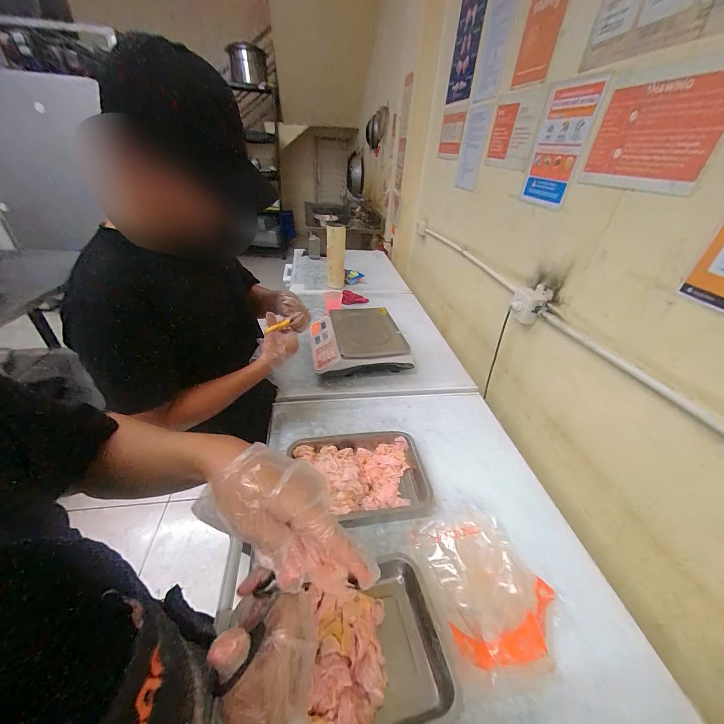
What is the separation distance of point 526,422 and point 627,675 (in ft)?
2.111

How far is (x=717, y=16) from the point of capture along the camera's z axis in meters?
0.513

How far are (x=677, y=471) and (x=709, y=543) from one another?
0.127m

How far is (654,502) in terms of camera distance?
0.666 metres

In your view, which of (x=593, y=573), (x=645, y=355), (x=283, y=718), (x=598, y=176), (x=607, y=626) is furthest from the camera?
(x=598, y=176)

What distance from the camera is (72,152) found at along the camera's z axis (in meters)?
0.465

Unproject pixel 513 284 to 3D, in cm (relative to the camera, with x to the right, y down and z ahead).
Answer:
(52.2, -26.5, 105.9)

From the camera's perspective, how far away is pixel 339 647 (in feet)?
1.488

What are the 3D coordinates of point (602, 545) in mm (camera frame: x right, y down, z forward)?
(594, 453, 759)

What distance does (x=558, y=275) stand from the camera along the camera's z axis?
2.948ft

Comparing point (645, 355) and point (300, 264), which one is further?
point (300, 264)

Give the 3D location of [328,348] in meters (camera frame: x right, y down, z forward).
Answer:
(-0.116, -0.047, 1.051)

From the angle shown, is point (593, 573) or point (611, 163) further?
point (611, 163)

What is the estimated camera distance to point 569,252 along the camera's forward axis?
856 mm

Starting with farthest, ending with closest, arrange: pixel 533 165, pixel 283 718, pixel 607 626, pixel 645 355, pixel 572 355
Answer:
1. pixel 533 165
2. pixel 572 355
3. pixel 645 355
4. pixel 607 626
5. pixel 283 718

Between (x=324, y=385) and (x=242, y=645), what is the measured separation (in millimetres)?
786

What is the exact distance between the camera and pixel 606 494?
76.8 cm

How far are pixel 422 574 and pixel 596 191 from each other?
944 mm

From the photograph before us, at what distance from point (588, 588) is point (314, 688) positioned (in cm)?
48.8

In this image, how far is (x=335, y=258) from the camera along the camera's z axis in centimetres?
166.1

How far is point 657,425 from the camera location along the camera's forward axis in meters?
0.663

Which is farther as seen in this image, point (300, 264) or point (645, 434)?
point (300, 264)

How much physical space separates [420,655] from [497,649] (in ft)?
0.390
